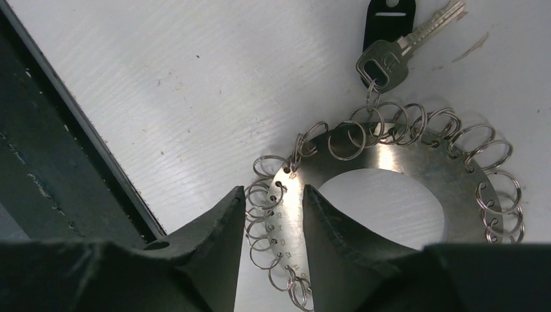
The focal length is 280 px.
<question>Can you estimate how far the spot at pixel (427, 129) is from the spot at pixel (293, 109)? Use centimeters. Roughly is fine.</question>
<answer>7 centimeters</answer>
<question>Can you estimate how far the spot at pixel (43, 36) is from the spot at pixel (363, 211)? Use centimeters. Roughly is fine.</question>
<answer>24 centimeters</answer>
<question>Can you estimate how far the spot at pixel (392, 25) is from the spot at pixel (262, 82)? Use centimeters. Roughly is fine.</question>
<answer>7 centimeters</answer>
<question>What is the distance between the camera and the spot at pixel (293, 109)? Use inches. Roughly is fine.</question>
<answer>6 inches</answer>
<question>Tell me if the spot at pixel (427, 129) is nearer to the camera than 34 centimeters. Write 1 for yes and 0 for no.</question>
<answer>1</answer>
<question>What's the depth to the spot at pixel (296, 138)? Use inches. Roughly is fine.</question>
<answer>7 inches</answer>
